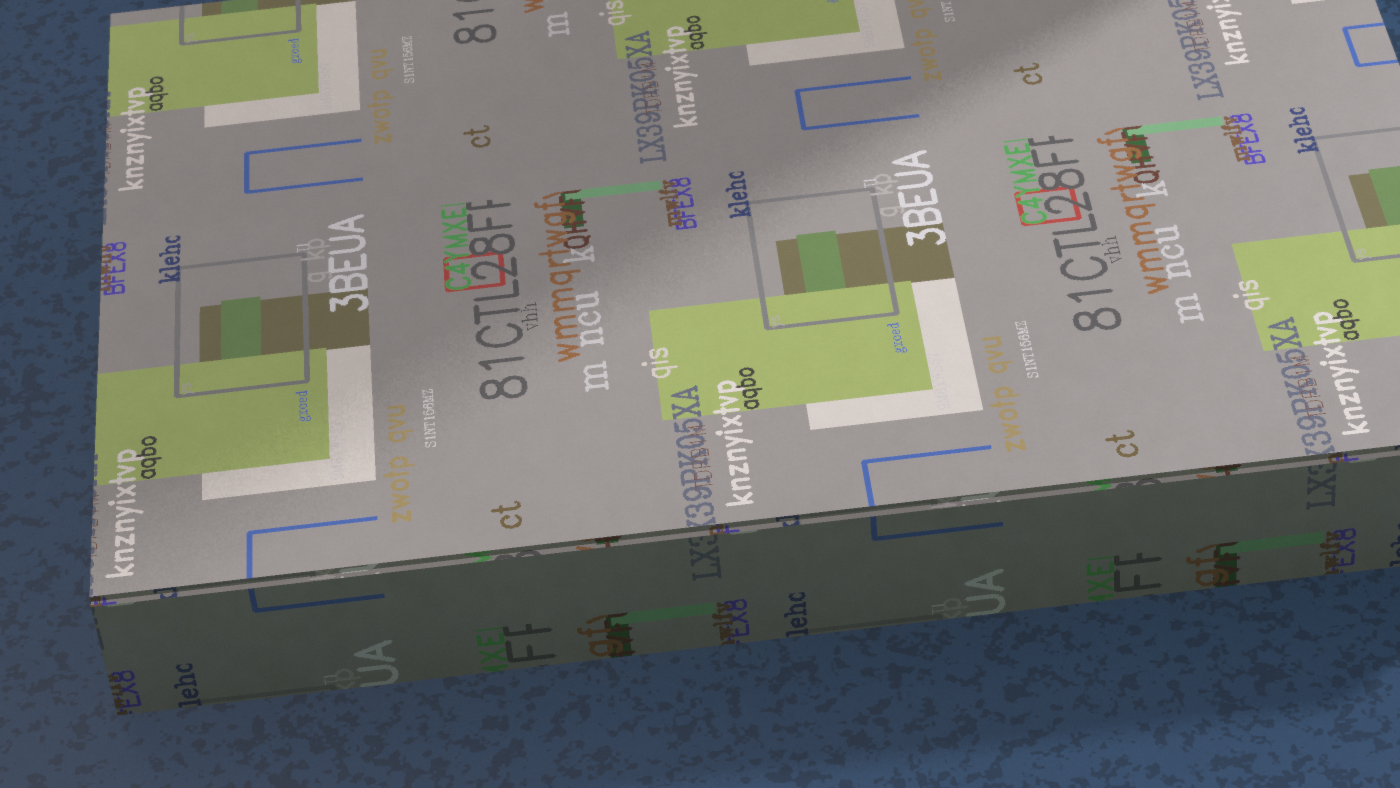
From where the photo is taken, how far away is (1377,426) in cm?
54.6

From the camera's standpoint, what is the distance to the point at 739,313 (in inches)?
22.58

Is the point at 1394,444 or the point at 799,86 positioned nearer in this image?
the point at 1394,444

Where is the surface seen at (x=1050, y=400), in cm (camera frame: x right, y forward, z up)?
(4.9, 55.5, -0.1)

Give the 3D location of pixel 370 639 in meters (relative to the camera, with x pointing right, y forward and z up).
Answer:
(-0.046, 0.548, -0.034)

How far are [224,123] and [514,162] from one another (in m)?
0.05

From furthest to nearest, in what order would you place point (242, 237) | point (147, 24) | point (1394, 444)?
point (147, 24)
point (242, 237)
point (1394, 444)

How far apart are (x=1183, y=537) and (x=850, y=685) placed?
51mm

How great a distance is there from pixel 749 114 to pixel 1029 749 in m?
0.12

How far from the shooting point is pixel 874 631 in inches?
21.85

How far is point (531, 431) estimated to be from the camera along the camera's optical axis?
1.830 feet

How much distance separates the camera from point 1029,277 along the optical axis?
0.57 metres

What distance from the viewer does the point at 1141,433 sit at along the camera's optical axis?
548 mm

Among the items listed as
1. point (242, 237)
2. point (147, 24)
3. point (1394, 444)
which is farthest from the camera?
point (147, 24)

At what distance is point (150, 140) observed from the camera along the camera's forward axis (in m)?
0.61

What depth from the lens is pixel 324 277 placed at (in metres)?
0.59

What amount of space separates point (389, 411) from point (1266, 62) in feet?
0.49

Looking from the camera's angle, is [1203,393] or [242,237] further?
[242,237]

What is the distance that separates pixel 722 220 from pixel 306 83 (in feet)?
0.25

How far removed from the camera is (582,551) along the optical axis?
541mm

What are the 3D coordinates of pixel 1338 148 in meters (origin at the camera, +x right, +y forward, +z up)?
(0.096, 0.592, 0.037)

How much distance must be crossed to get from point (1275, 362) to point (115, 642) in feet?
0.55
